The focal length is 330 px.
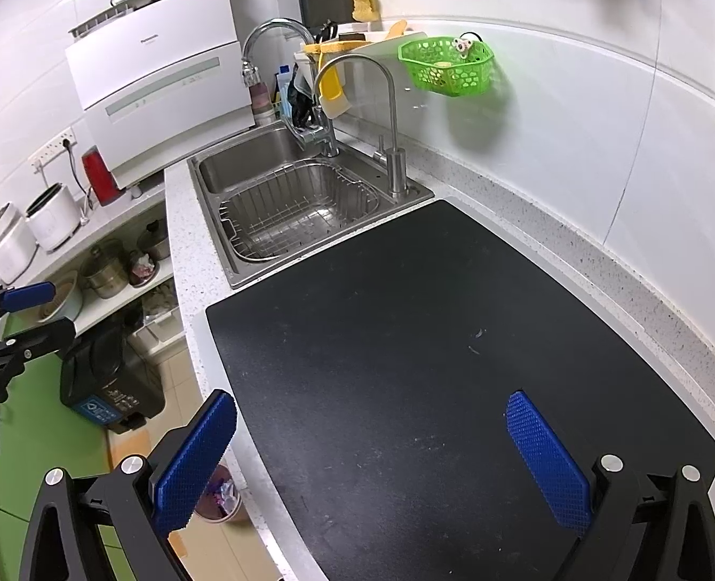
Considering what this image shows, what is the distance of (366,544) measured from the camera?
232 mm

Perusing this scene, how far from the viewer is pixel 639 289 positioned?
1.062ft

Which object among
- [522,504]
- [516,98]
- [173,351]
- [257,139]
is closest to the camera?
[522,504]

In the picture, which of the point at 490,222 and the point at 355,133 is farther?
the point at 355,133

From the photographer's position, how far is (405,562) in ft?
0.708

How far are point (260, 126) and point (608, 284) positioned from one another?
115.3 cm

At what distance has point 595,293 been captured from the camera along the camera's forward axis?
38.9 centimetres

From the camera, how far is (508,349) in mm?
355

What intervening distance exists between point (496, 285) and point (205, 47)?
3.518 ft

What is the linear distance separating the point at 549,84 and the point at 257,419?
56.2 cm

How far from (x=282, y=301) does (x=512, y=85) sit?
465 millimetres

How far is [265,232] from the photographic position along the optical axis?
0.794 m

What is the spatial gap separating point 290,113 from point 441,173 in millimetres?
666

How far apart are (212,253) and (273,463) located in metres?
0.397

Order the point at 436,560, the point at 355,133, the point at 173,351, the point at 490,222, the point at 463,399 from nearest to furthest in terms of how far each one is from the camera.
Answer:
the point at 436,560 < the point at 463,399 < the point at 490,222 < the point at 355,133 < the point at 173,351

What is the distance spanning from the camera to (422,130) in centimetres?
61.5

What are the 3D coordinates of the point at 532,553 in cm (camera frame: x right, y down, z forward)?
(16.0, 24.3, 19.6)

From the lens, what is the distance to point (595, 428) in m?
0.266

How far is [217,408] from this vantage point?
96mm

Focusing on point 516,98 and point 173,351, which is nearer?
point 516,98

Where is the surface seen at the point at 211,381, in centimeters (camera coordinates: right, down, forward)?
(-18.6, 11.3, 37.4)

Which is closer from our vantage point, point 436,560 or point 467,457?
point 436,560

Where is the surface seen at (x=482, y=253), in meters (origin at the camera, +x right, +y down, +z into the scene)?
(0.188, -0.058, 0.470)
